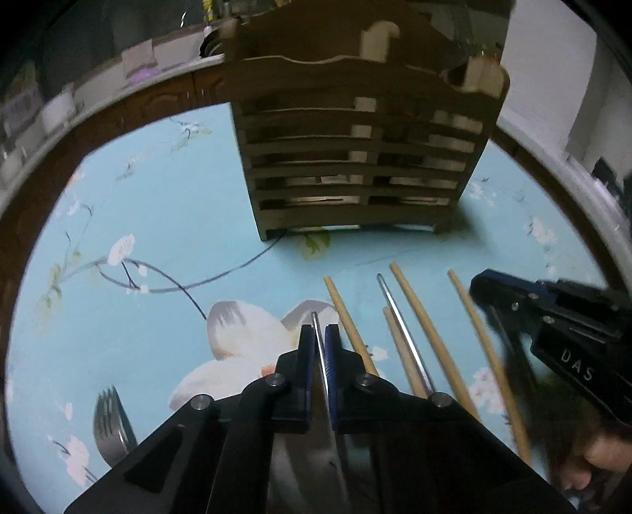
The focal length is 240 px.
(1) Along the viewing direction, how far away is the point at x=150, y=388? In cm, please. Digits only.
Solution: 11
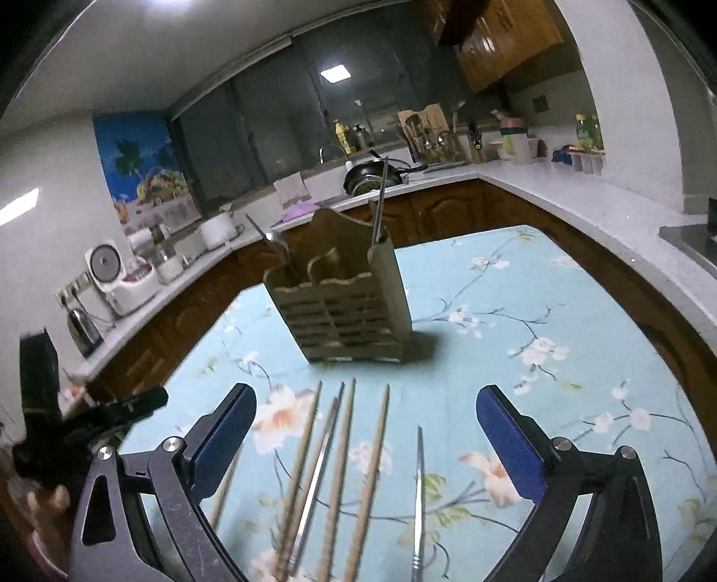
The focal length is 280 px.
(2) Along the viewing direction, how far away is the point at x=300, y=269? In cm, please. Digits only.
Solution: 33
